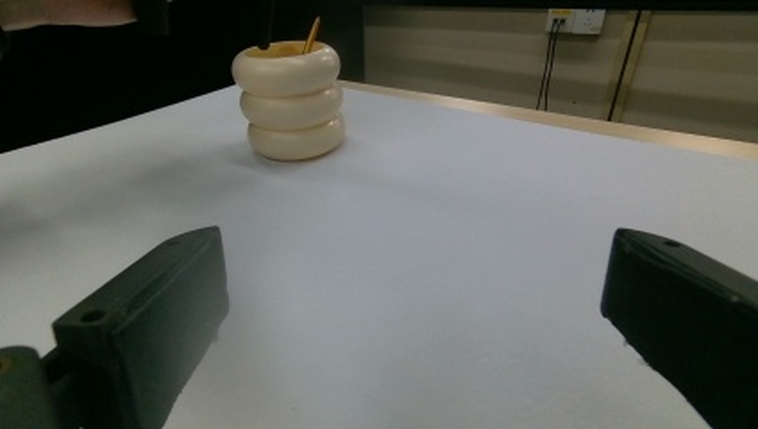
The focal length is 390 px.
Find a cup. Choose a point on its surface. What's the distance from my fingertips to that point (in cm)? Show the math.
Where the fingertips would meet: at (409, 236), depth: about 11.2 cm
Cup: at (290, 99), depth: about 35.3 cm
Ahead = object depth - fingertip depth = 35.3 - 11.2 = 24.1 cm
Right of the fingertips: about -8.9 cm
Down from the fingertips: about -11.1 cm
Total distance = sqrt(ahead^2 + right^2 + down^2) = sqrt(24.1^2 + (-8.9)^2 + (-11.1)^2) = 28.0 cm
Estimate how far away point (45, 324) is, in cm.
22.4
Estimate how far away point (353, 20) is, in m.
1.42
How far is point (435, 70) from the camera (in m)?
1.59
